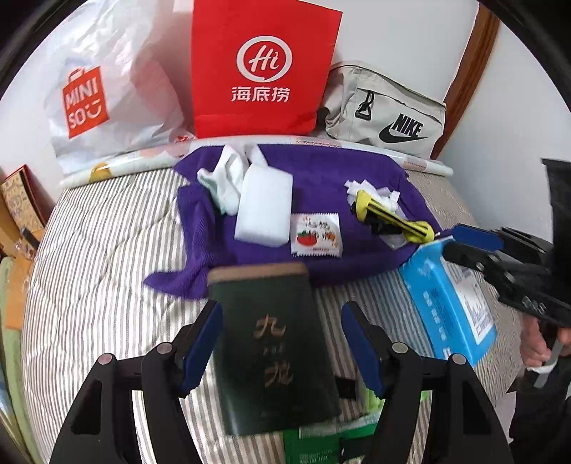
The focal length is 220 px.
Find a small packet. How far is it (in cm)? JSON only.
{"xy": [316, 232], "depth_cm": 25.2}
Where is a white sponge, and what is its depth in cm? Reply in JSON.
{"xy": [264, 210], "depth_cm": 21.4}
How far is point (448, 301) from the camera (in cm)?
17.8
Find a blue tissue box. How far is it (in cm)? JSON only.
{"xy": [446, 293], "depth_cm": 18.1}
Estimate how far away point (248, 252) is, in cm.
23.0
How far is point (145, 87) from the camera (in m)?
0.199
